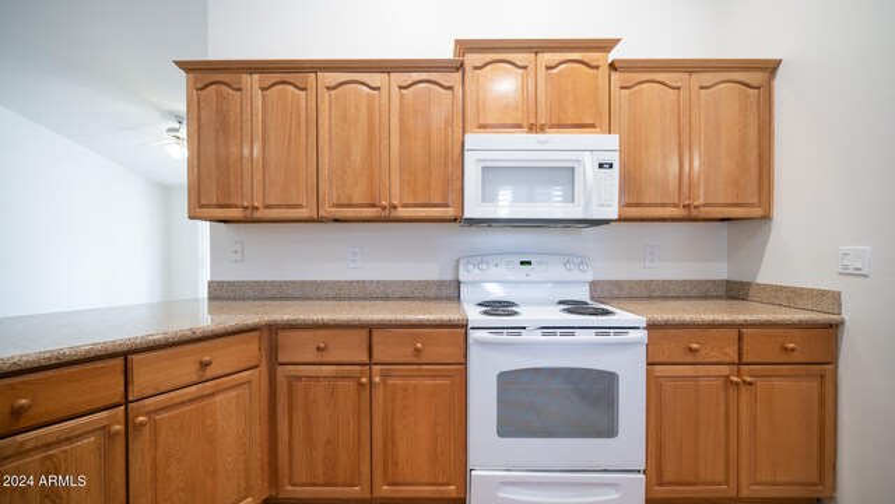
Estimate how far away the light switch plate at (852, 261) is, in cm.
156.8
